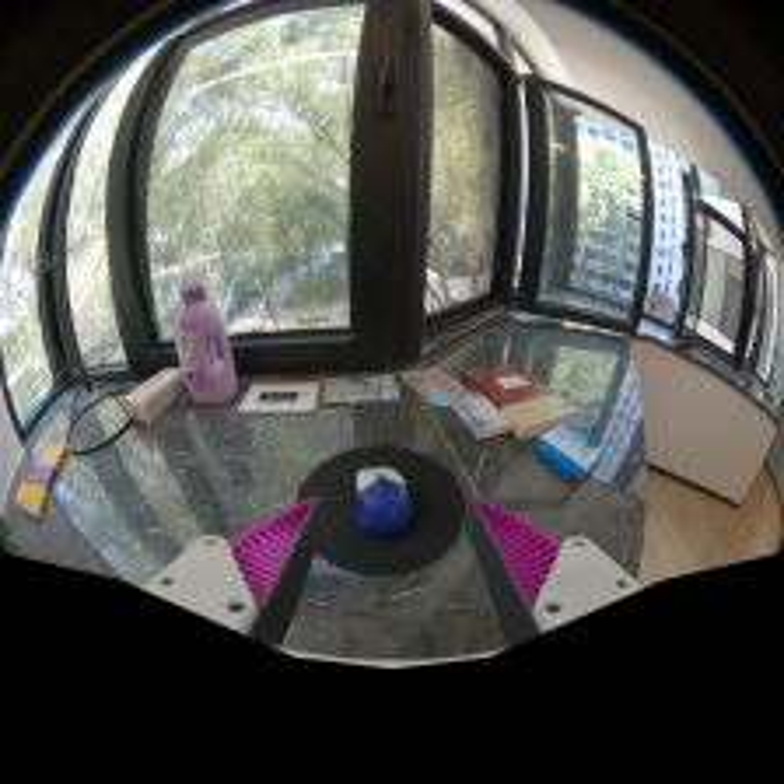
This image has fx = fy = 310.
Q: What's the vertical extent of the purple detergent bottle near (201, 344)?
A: 0.253 m
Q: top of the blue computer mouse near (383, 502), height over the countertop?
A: 0.043 m
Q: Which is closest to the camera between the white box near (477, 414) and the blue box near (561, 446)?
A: The blue box
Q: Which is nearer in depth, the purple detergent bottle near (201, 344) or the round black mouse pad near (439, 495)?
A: The round black mouse pad
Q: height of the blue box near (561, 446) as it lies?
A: 0.027 m
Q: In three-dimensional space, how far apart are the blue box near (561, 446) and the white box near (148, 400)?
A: 0.777 m
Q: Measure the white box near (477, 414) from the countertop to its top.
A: 0.024 m
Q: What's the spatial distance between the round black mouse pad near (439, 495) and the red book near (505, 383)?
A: 0.312 m
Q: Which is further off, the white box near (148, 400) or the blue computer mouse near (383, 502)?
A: The white box
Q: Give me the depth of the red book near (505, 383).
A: 0.604 m
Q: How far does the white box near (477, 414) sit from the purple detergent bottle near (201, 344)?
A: 0.529 m
